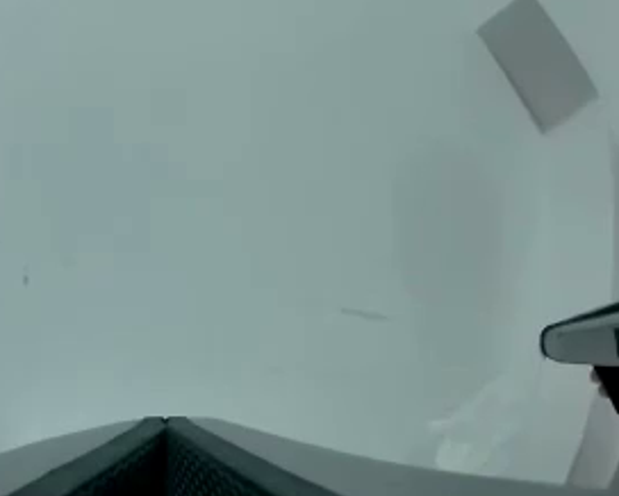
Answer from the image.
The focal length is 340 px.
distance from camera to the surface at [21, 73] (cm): 34
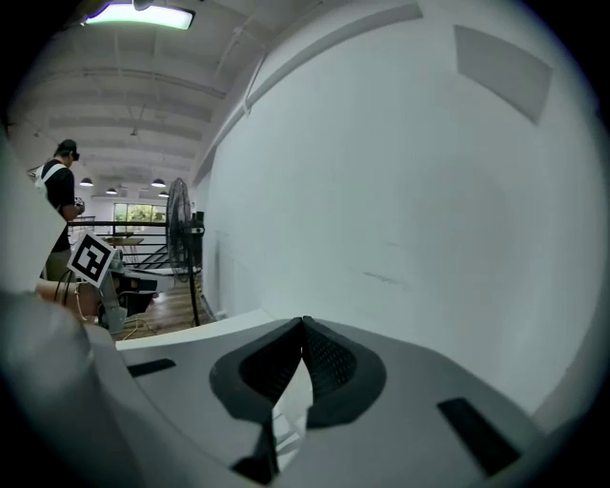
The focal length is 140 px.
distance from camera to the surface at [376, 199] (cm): 31
